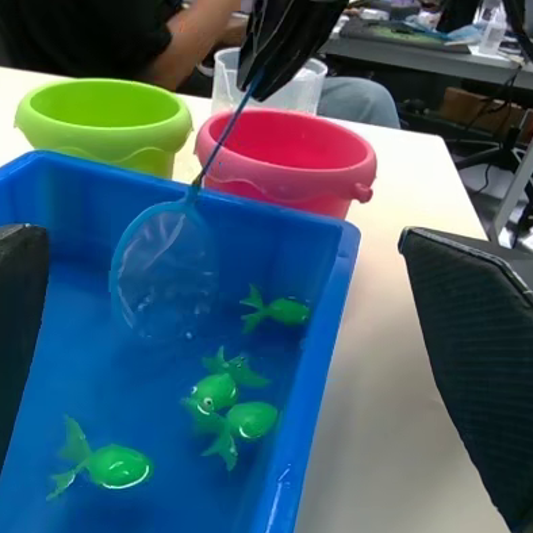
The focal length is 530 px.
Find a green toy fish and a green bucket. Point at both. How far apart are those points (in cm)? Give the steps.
Green toy fish: at (249, 420), depth ~ 21.2 cm
Green bucket: at (123, 108), depth ~ 40.3 cm
Gap in the image plane ~ 19.7 cm
Depth gap = 40.3 - 21.2 = 19.1 cm
Total distance = sqrt(gap in the image plane**2 + depth gap**2) = sqrt(19.7**2 + 19.1**2) = 27.4 cm
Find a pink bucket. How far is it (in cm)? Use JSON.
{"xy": [276, 168], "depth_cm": 28.8}
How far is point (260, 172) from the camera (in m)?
0.290
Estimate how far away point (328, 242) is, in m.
0.268
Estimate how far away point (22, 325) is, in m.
0.081
